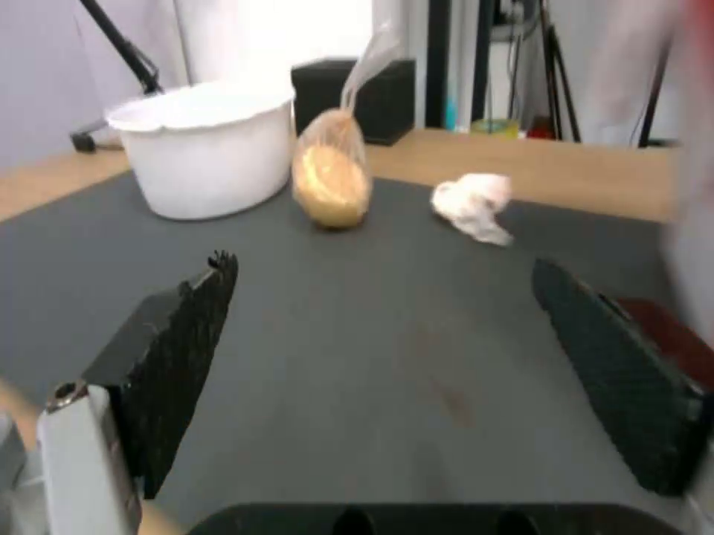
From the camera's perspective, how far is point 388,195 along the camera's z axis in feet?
1.501

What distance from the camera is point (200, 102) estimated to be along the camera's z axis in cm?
55.0

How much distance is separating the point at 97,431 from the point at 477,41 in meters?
1.337

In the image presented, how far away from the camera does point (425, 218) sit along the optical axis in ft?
1.332

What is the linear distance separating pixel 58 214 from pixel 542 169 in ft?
2.176

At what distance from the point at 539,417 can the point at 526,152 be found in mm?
426

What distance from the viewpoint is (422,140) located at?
2.083 feet

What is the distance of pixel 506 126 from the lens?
3.068 feet

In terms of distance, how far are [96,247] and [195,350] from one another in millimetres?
402

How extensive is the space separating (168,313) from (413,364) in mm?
186

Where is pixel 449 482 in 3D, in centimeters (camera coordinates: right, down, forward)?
(4.8, 8.4, 18.7)

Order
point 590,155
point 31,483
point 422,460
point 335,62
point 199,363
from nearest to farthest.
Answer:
point 31,483, point 199,363, point 422,460, point 590,155, point 335,62

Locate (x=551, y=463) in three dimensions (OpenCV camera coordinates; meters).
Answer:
(0.104, 0.078, 0.190)

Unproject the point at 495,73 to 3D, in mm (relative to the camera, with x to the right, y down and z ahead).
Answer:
(600, -634, 1544)

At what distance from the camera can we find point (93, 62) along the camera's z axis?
1001 mm

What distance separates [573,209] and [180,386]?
0.427m

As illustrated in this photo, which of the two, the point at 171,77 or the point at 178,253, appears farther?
the point at 171,77

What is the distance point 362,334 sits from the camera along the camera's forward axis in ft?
0.894

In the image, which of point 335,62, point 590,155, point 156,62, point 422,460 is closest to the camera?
point 422,460

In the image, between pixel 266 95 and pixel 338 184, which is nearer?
pixel 338 184

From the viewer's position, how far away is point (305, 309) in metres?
0.300

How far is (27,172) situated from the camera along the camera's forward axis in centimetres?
63.3

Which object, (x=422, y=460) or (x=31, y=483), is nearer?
(x=31, y=483)
